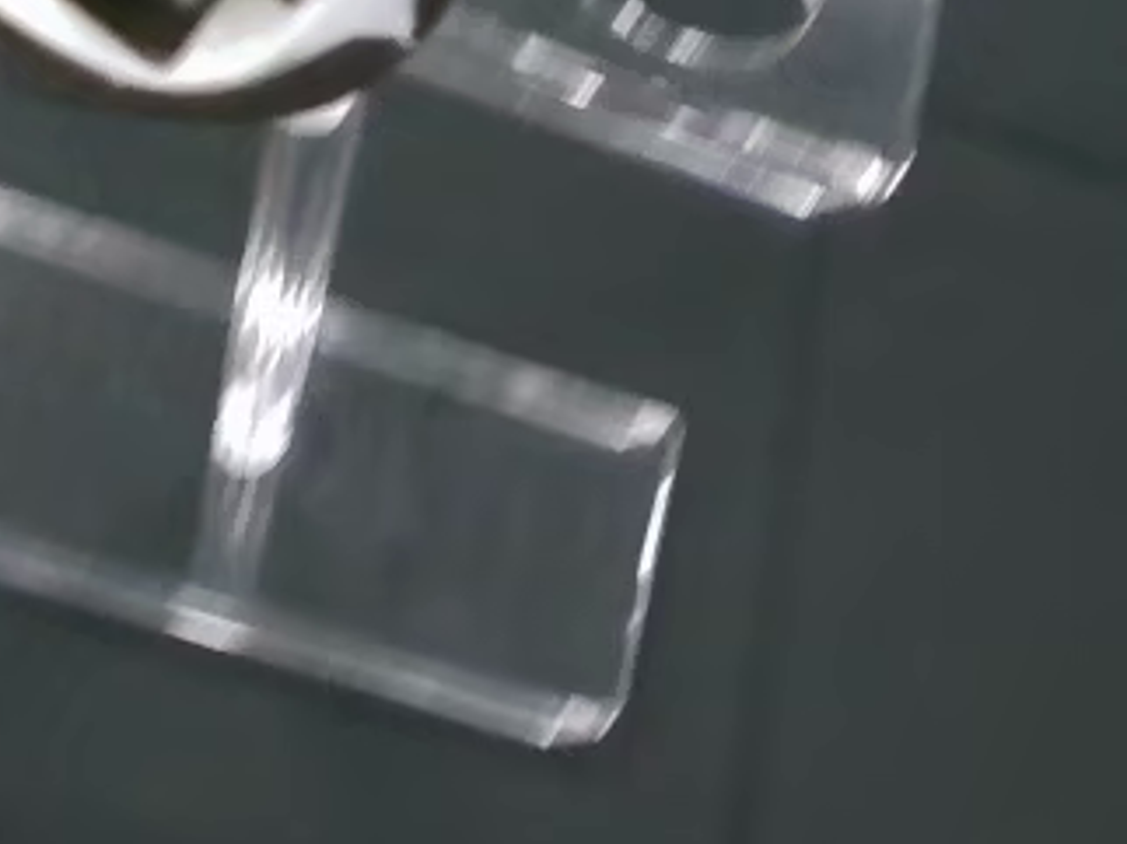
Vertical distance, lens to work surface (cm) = 42.4
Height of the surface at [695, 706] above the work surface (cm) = 0.0
